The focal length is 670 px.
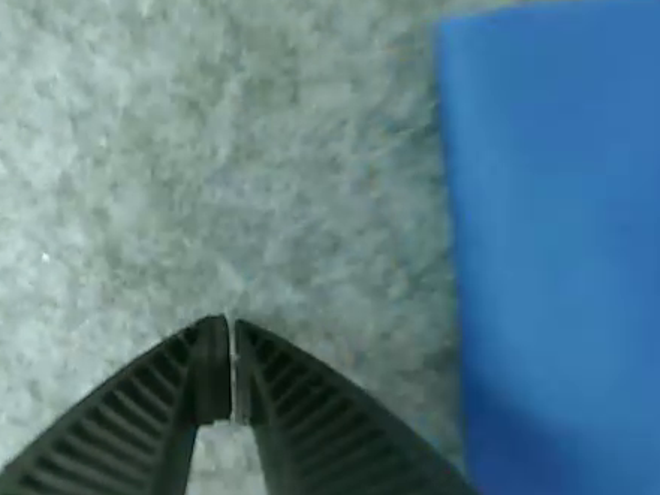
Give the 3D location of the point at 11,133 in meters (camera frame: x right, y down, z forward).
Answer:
(-0.054, -0.019, 0.109)

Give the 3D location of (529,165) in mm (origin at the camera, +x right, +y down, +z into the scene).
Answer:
(29, -12, 102)

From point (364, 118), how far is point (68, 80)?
1.97 inches

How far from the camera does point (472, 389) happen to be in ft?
0.40

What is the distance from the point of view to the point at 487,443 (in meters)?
0.12

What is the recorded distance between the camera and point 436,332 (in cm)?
13.0

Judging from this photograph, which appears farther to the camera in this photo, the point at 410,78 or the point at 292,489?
the point at 410,78

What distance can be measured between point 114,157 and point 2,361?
4.4 cm

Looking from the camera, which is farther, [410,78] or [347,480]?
[410,78]

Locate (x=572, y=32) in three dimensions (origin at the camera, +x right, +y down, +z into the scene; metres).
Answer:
(0.034, -0.030, 0.098)

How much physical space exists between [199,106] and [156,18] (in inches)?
0.62

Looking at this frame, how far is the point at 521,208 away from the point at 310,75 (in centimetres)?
4.0

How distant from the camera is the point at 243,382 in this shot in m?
0.12

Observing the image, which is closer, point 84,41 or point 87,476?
point 87,476

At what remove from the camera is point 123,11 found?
0.10 metres

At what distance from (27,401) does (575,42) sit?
11.1cm

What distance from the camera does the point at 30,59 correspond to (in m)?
0.11

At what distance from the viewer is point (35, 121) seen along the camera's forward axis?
10.9cm

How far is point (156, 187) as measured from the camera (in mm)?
115

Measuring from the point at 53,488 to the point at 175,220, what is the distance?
5.0 centimetres

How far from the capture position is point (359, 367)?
130 mm
